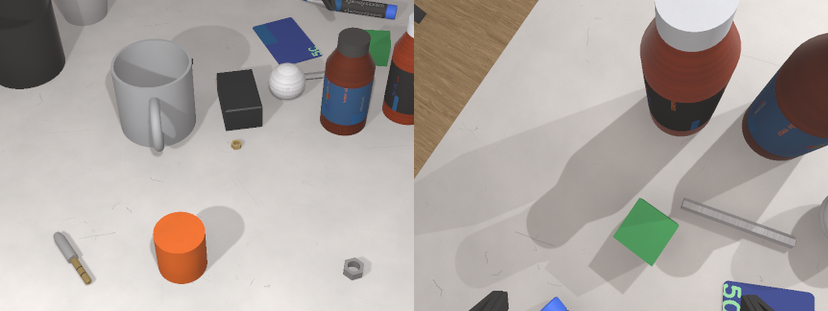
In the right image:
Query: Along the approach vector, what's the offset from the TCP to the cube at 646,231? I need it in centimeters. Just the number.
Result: 5.1
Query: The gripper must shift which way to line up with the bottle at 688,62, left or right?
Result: right
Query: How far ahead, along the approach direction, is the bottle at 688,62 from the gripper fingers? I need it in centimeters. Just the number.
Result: 1.4
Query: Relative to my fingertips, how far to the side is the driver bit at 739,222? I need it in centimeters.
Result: right 7.5
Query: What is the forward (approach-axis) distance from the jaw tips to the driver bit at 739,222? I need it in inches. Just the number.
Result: 2.5
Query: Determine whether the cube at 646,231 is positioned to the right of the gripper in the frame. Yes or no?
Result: yes
